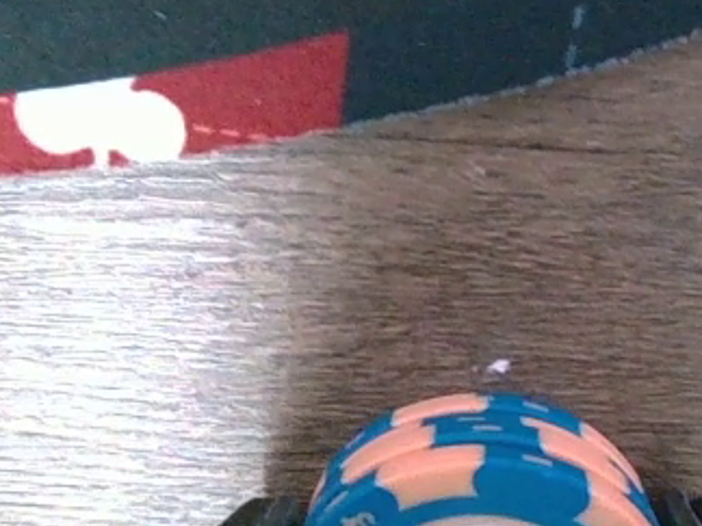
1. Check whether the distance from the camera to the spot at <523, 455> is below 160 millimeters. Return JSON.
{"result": true}
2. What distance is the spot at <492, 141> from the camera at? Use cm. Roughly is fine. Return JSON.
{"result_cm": 8}
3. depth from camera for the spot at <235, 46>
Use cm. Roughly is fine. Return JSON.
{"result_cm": 8}
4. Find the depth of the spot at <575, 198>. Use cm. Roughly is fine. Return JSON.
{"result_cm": 8}
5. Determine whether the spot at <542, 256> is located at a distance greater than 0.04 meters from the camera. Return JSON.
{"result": true}
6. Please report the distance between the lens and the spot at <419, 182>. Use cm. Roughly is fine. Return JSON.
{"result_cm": 8}
